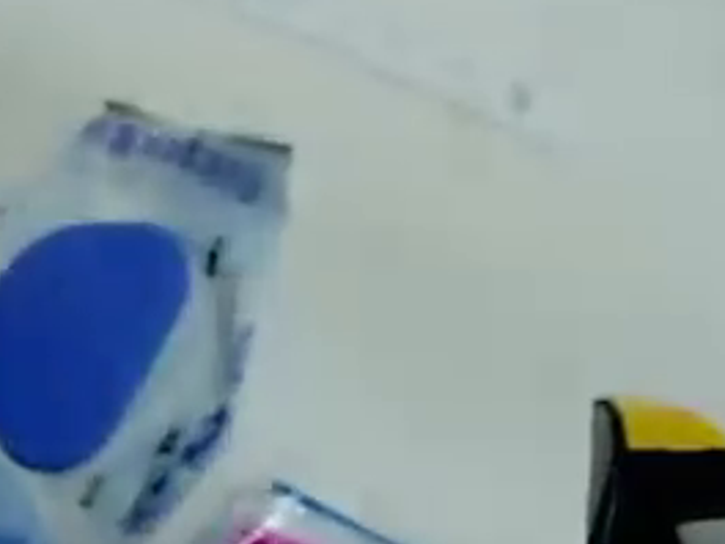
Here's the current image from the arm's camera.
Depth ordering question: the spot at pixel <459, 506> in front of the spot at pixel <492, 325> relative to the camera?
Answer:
Yep.
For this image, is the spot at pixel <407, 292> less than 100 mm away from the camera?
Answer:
Nope.
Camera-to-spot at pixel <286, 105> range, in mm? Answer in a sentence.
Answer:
That's 297 mm.
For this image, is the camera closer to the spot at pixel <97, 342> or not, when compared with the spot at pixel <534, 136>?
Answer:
Yep.
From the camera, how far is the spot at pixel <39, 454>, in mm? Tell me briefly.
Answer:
Roughly 172 mm from the viewpoint.
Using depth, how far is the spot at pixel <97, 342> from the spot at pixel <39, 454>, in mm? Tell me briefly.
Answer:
~49 mm
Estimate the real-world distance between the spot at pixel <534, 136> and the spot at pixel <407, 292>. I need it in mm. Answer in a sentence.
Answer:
They're about 137 mm apart.
